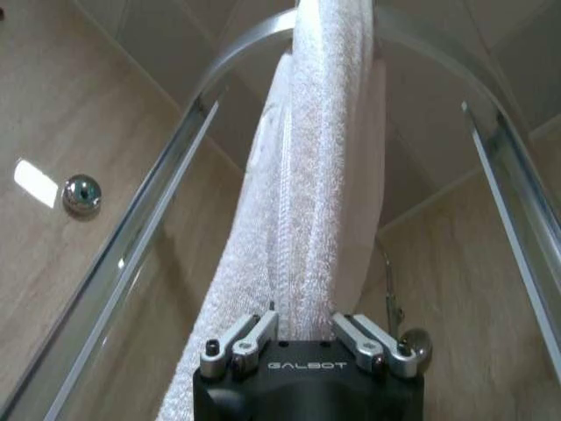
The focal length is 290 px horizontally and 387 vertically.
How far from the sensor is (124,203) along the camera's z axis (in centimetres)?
86.7

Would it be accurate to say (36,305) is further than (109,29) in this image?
No

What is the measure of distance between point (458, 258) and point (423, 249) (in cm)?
13.2

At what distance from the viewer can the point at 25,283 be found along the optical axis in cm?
66.2

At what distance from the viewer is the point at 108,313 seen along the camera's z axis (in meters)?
0.35

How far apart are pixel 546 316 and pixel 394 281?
0.79 m

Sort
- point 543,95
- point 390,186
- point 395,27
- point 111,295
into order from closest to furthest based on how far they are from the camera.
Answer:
point 111,295 → point 395,27 → point 543,95 → point 390,186

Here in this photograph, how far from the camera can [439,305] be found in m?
0.93

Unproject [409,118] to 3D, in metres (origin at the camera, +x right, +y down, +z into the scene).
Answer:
(0.433, -0.250, 0.990)

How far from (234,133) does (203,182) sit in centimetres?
19.4

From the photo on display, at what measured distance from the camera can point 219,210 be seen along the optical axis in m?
1.10

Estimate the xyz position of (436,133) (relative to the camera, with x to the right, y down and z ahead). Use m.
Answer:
(0.528, -0.213, 0.997)

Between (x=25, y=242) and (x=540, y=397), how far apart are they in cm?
122.9

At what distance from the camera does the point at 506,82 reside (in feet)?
2.86

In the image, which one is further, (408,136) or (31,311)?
(408,136)

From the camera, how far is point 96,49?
3.225 ft

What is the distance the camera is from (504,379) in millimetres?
714
